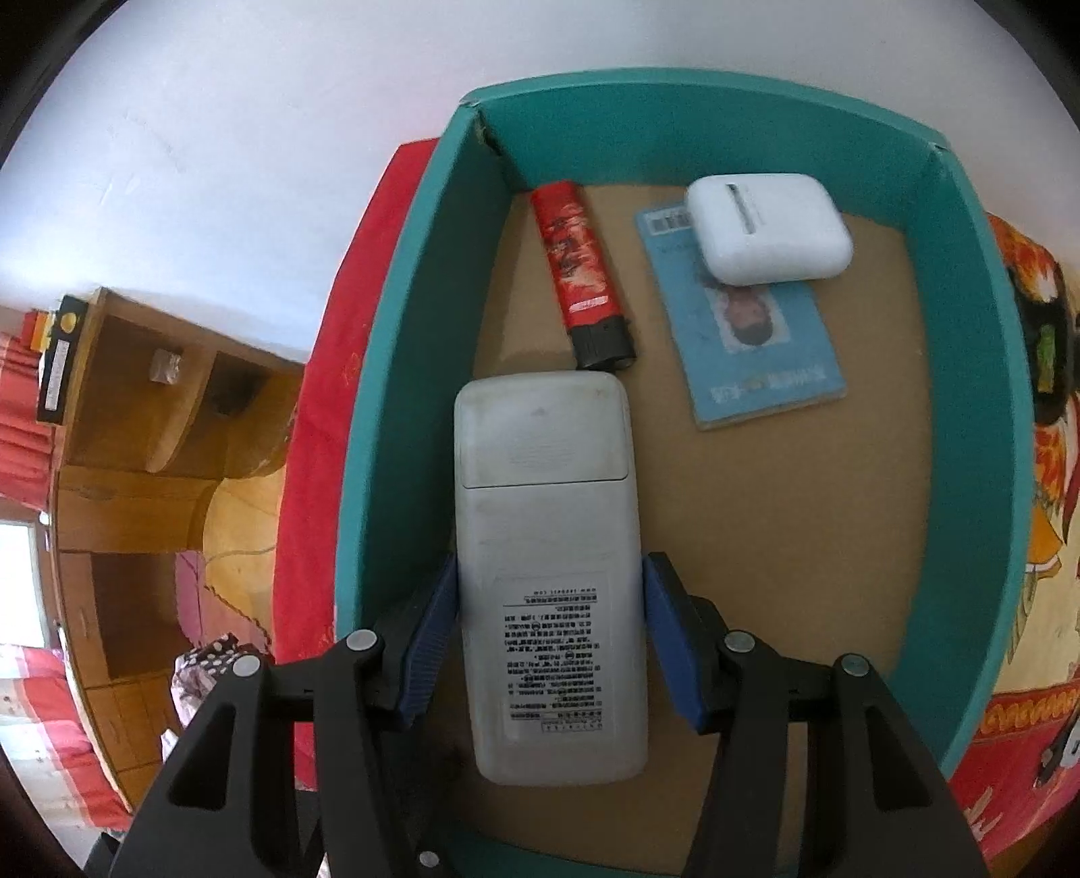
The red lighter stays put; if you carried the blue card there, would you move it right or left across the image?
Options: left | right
left
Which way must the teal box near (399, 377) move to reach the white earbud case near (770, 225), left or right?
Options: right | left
right
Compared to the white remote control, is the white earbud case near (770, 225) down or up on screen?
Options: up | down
up
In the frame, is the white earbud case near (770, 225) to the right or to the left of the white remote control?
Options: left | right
right
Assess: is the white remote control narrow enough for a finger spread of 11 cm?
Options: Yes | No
Yes
